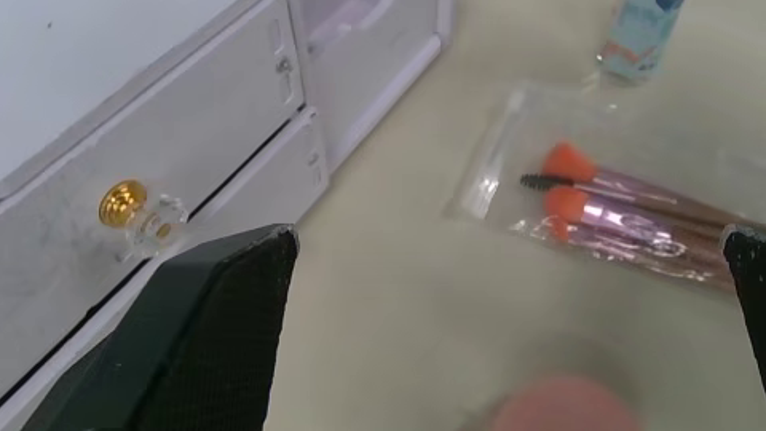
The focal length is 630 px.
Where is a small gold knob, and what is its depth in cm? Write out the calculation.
Location: (125, 198)
Edge pixels: (102, 222), (141, 184)
Apparent size = √((141 − 102)² + (222 − 184)²) = 54 px
Actual size ≈ 1.4 cm
Distance = focal length × actual size / apparent size = 630 × 1.4 / 54 = 16.3 cm
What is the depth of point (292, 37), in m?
0.209
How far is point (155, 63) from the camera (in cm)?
17.0
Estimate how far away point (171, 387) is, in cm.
6.0
